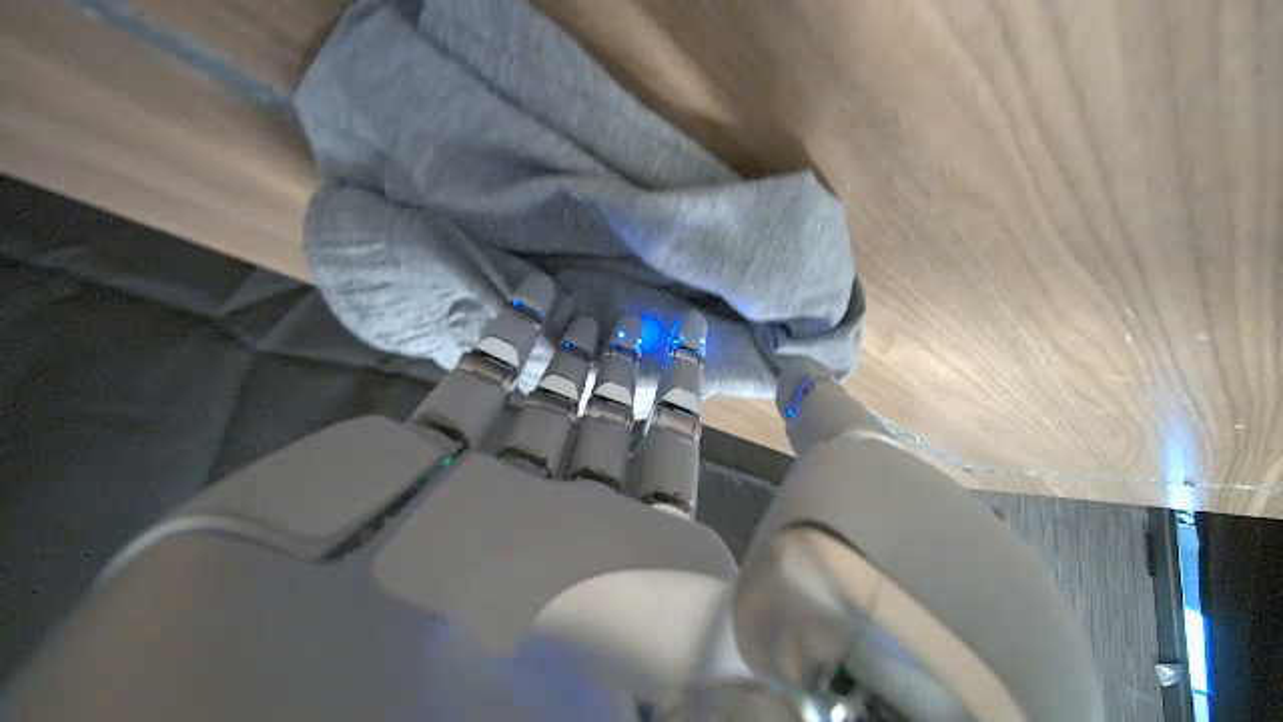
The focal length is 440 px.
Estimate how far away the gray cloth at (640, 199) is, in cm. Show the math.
Actual size ~ 17.1 cm
Opposite edges: (321, 167), (845, 220)
Apparent size = sqrt((845 - 321)**2 + (220 - 167)**2) = 527 px
Depth = focal length * actual size / apparent size = 440 * 17.1 / 527 = 14.3 cm
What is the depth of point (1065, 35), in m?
0.103
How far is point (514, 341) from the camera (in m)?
0.116
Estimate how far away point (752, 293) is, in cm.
13.5
